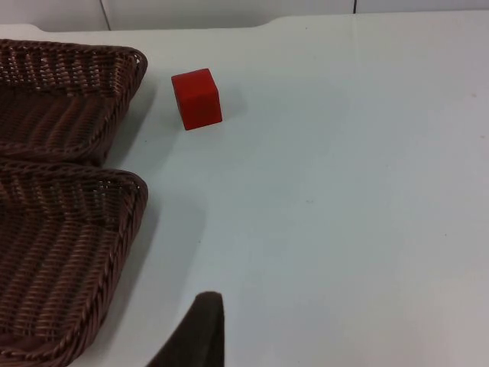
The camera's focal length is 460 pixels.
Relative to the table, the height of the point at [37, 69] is 42 millimetres.
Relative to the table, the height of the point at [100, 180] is 60 millimetres.
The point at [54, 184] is 50 millimetres above the table.
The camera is 385 millimetres above the table.
